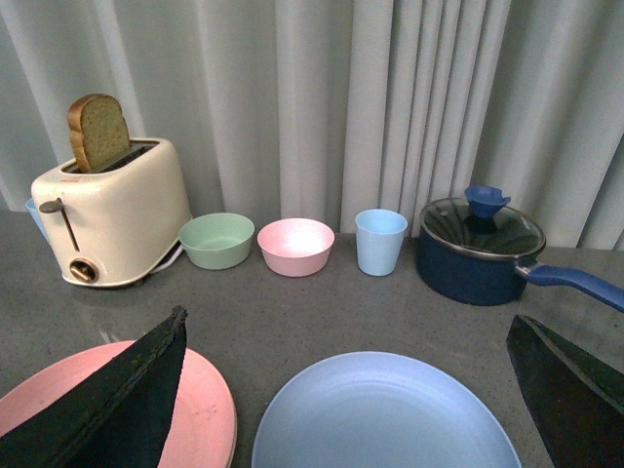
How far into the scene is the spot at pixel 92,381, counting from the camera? Approximately 7.2 centimetres
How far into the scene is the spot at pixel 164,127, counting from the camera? Approximately 65.4 centimetres
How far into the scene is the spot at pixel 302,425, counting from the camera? Approximately 36.9 centimetres
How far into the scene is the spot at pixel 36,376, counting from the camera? Approximately 38.0 centimetres
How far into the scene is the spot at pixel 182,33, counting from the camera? Approximately 58.1 centimetres
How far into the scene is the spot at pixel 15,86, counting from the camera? Approximately 65.2 centimetres
